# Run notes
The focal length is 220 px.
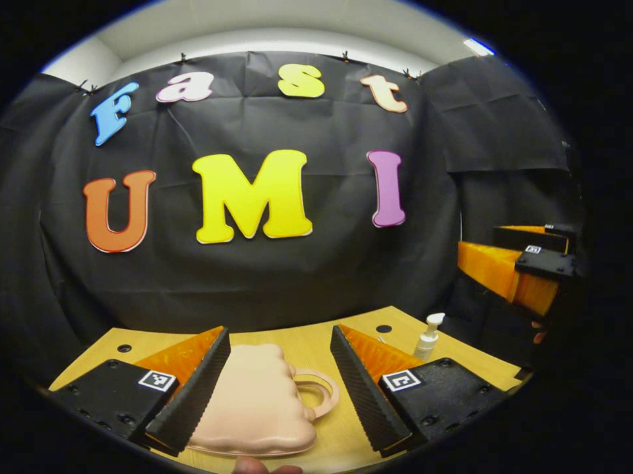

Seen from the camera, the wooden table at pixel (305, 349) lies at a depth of 50.5 cm.
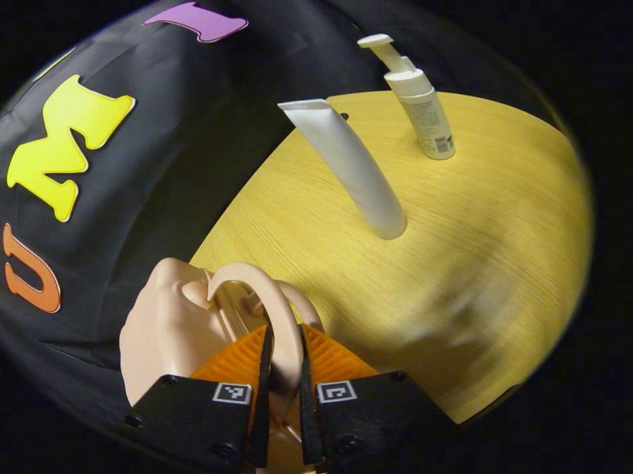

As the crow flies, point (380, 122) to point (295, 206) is 24.3 cm.
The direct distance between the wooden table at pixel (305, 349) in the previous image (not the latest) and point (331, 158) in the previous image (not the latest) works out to 63.3 cm.
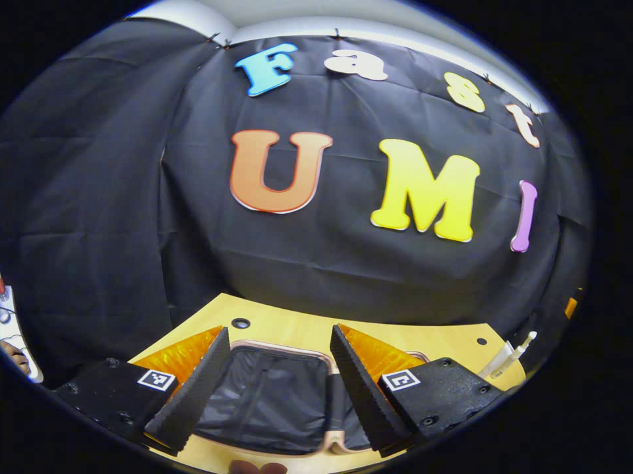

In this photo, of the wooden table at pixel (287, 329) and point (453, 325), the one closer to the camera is the wooden table at pixel (287, 329).
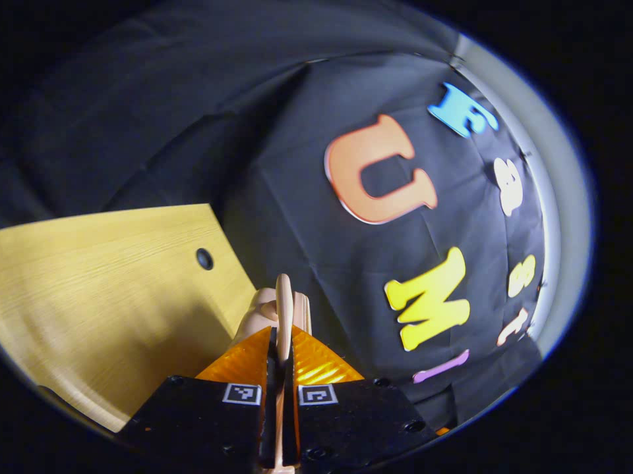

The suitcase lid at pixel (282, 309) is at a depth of 10.2 cm.
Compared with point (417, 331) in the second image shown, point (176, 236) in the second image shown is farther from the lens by 22.3 cm.
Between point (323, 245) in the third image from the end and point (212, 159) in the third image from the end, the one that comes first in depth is point (323, 245) in the third image from the end.
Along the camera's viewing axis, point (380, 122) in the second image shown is 31.9 cm out.
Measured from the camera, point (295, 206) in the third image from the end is 34.6 cm away.
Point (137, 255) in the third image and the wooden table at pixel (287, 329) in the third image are 53.6 cm apart.
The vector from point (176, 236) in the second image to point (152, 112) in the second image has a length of 31.3 cm.
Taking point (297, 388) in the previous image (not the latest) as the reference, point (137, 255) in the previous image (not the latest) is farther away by 22.8 cm.
